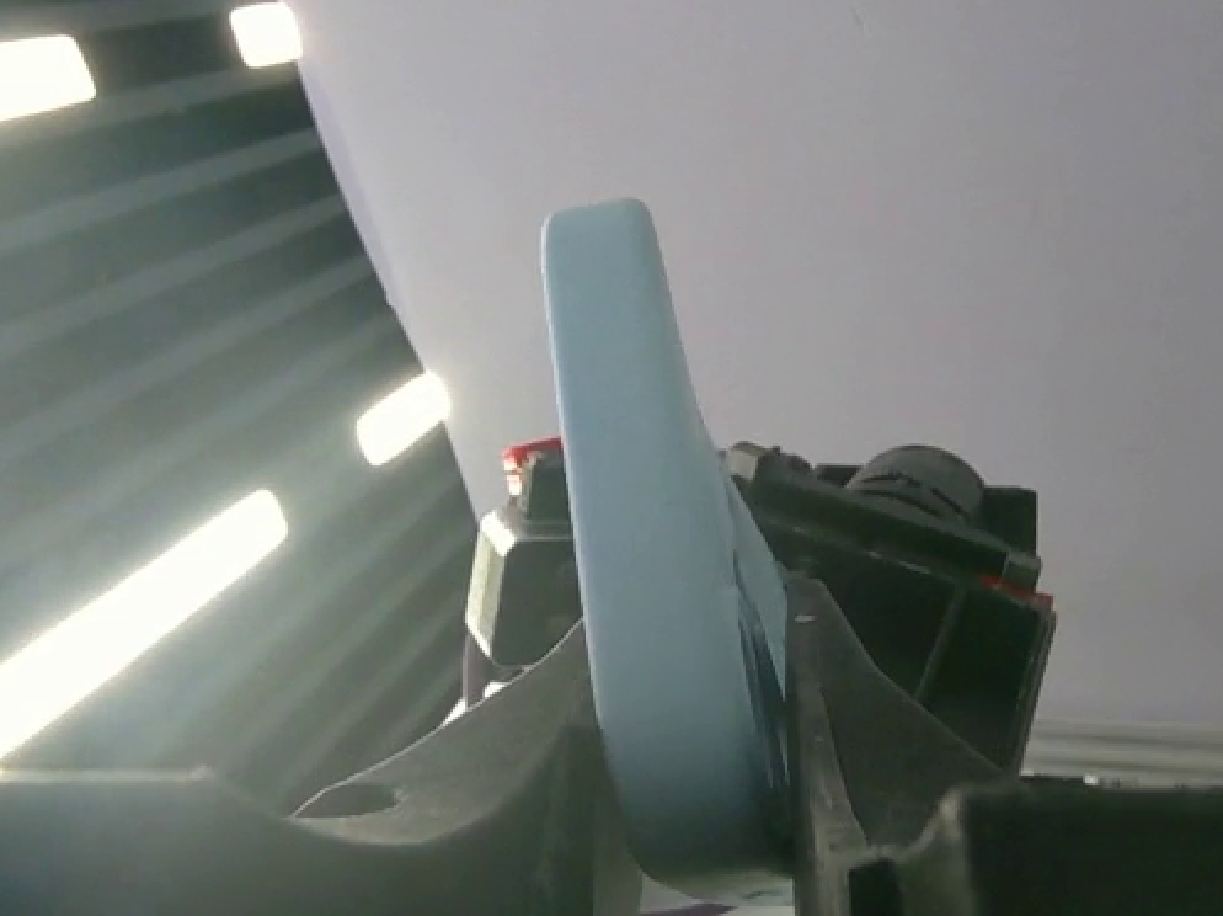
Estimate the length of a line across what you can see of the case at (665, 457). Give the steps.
True span ~ 7.2 cm
Edge pixels: (634, 201), (719, 898)
Span in pixels = sqrt((719 - 634)**2 + (898 - 201)**2) = 702 px
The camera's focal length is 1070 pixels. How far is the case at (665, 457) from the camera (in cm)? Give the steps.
Distance = focal length * true span / span in pixels = 1070 * 7.2 / 702 = 11.0 cm
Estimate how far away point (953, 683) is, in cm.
25.5
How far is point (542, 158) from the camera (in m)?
0.761
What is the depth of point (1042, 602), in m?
0.267
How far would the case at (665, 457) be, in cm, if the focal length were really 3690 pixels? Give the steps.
Distance = focal length * true span / span in pixels = 3690 * 7.2 / 702 = 37.8 cm
